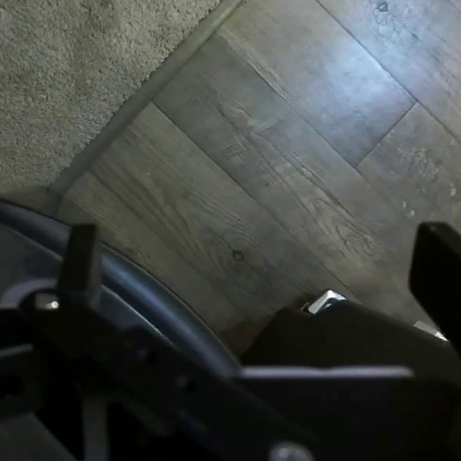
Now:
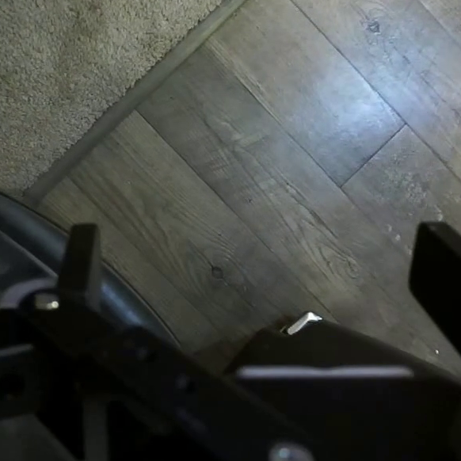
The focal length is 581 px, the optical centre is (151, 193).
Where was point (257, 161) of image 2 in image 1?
[272, 146]
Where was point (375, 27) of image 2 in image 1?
[383, 6]
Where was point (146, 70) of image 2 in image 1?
[160, 62]
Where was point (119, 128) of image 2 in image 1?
[136, 121]
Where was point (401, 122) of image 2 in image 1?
[413, 100]
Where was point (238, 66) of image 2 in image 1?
[249, 53]
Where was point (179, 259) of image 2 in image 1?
[200, 245]
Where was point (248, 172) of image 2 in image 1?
[264, 157]
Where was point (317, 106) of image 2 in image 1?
[329, 88]
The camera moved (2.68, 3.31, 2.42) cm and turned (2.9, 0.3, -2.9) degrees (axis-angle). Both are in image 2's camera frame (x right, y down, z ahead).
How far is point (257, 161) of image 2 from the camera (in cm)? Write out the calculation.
In image 1: (272, 146)
Lens distortion: small
Without the rotation = (272, 146) rotated by (-2.9, -0.3, 2.9) degrees = (270, 182)
Disparity in y = 182 - 161 = 21 px
Pixels from centre = 182 - 193 = -11 px
Depth = (focal length * move down - pixels from centre * move ahead) / disparity = (581 * 3.31 - (-11) * 2.42) / 21 = (1923.11 - (-26.62)) / 21 = 1949.73 / 21 = 92.8 cm
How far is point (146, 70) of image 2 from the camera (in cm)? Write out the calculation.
In image 1: (160, 62)
Lens distortion: small
Without the rotation = (160, 62) rotated by (-2.9, -0.3, 2.9) degrees = (163, 93)
Disparity in y = 93 - 70 = 23 px
Pixels from centre = 93 - 193 = -100 px
Depth = (focal length * move down - pixels from centre * move ahead) / disparity = (581 * 3.31 - (-100) * 2.42) / 23 = (1923.11 - (-242)) / 23 = 2165.11 / 23 = 94.1 cm
